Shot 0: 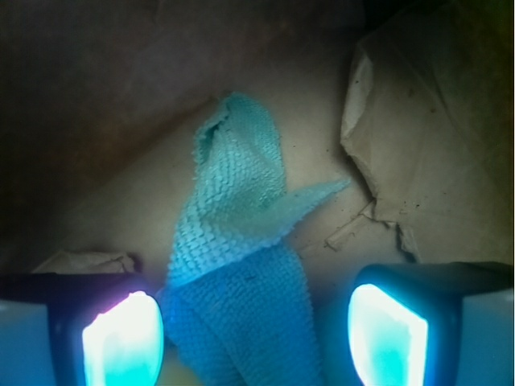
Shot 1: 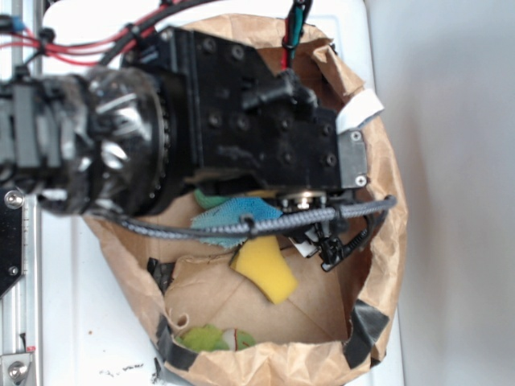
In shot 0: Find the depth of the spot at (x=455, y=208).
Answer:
11 centimetres
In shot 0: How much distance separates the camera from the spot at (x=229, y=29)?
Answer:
10 centimetres
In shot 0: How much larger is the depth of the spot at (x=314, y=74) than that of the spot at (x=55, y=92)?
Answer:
4 centimetres
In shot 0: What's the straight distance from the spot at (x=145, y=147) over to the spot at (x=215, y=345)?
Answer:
8 centimetres
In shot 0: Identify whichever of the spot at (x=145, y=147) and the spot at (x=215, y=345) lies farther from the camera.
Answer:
the spot at (x=145, y=147)
